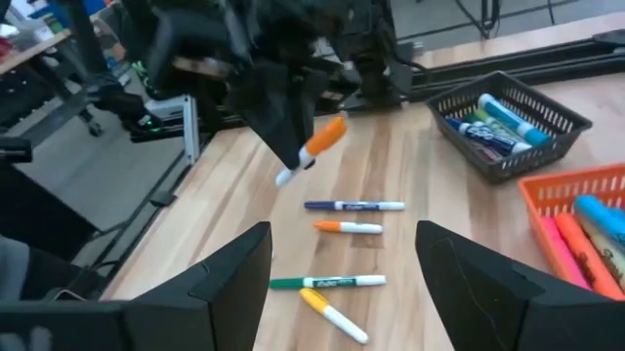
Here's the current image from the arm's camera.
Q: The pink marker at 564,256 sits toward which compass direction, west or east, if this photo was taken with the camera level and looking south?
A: west
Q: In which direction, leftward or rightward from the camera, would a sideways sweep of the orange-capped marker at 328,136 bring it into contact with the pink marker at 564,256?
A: rightward
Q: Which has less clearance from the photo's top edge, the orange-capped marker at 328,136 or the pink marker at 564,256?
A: the orange-capped marker
